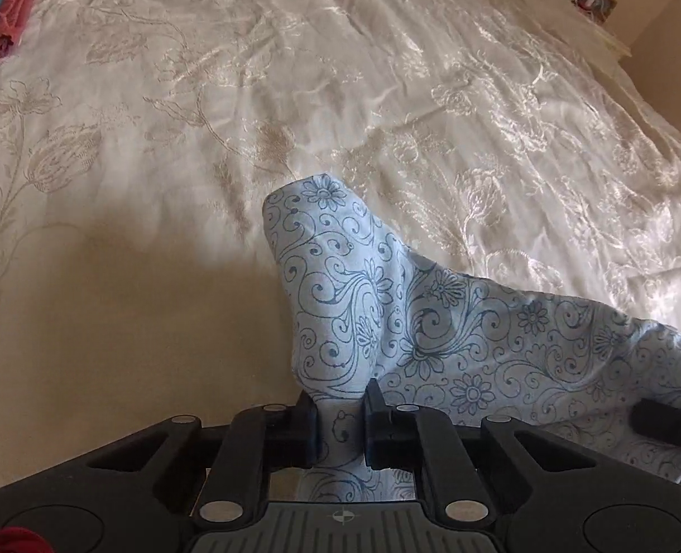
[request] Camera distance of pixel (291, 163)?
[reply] Looks like 28.5 centimetres.
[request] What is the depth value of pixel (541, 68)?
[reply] 55.3 centimetres or so.
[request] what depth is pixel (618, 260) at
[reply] Somewhere near 38.4 centimetres.
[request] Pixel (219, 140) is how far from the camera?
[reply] Close to 27.3 centimetres.
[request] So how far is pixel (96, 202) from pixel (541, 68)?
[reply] They're about 64.5 centimetres apart.
